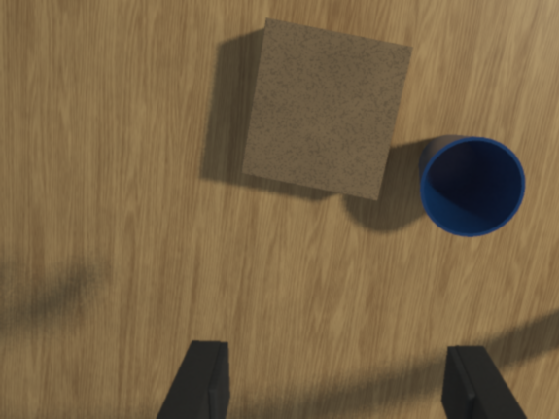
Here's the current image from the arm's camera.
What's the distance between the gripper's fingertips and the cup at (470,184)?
Distance from the claw tips to the cup at (470,184) is estimated at 15.2 inches.

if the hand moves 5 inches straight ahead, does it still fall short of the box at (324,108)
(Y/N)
Y

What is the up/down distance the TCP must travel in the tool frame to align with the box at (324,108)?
In the wrist camera image, the vertical offset of the box at (324,108) from the gripper's pointing line is 1.2 inches up.

